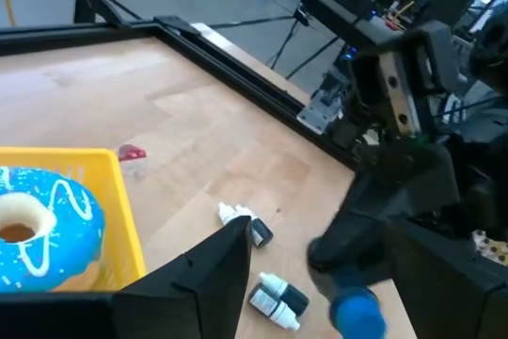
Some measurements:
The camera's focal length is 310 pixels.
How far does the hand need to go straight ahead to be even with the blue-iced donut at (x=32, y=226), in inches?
Around 1.9 inches
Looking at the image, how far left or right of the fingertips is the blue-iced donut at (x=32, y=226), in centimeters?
Left: 14.9 centimeters
